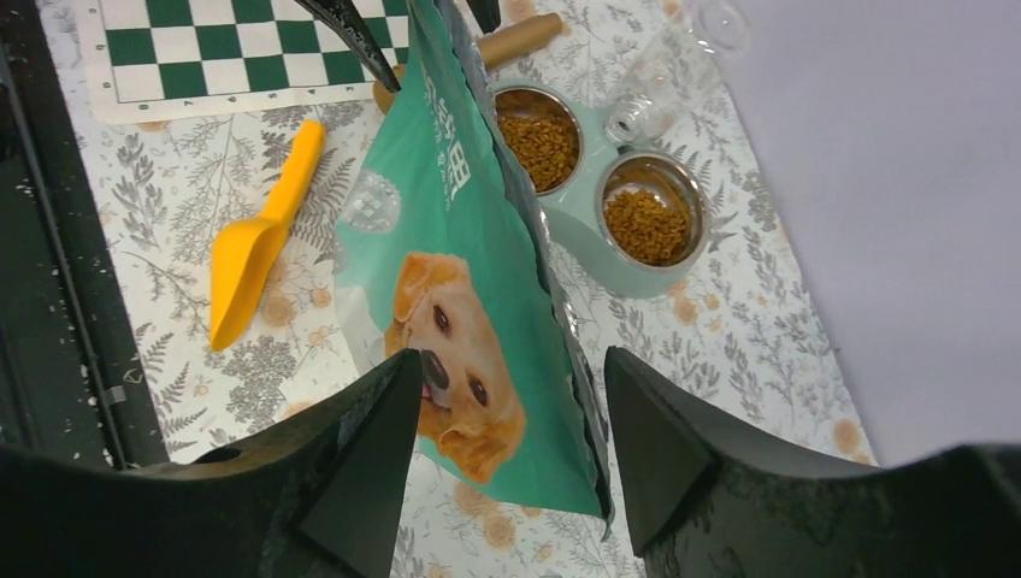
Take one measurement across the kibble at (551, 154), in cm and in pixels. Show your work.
Actual size ≈ 7.8 cm
Edges: (528, 116), (566, 178)
Size in the image = √((566 − 528)² + (178 − 116)²) = 73 px
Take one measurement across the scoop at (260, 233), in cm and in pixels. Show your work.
Actual size ≈ 4.7 cm
Edges: (235, 222), (283, 244)
Size in the image = √((283 − 235)² + (244 − 222)²) = 53 px
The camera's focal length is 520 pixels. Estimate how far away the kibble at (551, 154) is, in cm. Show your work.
Depth = focal length × actual size ÷ size in the image = 520 × 7.8 ÷ 73 = 55.6 cm
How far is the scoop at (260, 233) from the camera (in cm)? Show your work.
Depth = focal length × actual size ÷ size in the image = 520 × 4.7 ÷ 53 = 46.1 cm
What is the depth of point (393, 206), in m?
0.281
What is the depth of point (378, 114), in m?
0.535
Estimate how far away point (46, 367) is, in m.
0.420
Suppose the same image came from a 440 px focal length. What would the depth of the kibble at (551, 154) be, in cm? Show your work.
Depth = focal length × actual size ÷ size in the image = 440 × 7.8 ÷ 73 = 47.0 cm
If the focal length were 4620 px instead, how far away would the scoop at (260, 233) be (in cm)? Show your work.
Depth = focal length × actual size ÷ size in the image = 4620 × 4.7 ÷ 53 = 409.7 cm
